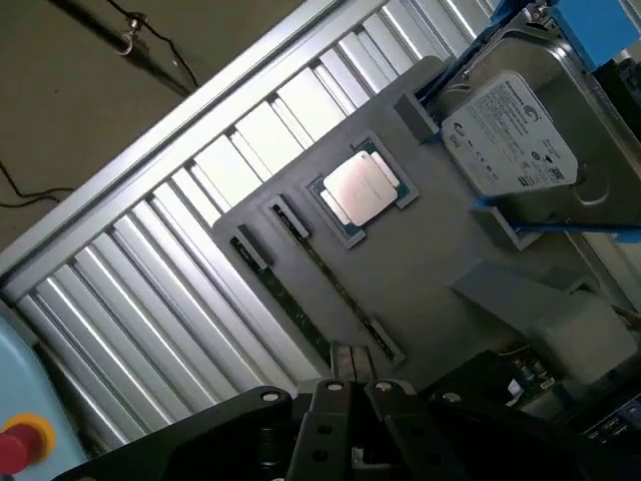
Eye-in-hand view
Query: In image coordinates where x increases rightward, what sign, negative or positive, does the horizontal displacement from the red button seen at 19,447 to the ram have?
Result: Positive.
Query: After rotating the image 180 degrees, does the red button seen at 19,447 appear to the left of the ram?
Result: No.
Query: To lose sight of the grey holder seen at 420,260 as quickly as possible by panning, which way should the camera go, left or right?
Result: Left.
Query: Of the right or left border of the picture, which does the grey holder seen at 420,260 sit nearer to?
Result: Right.
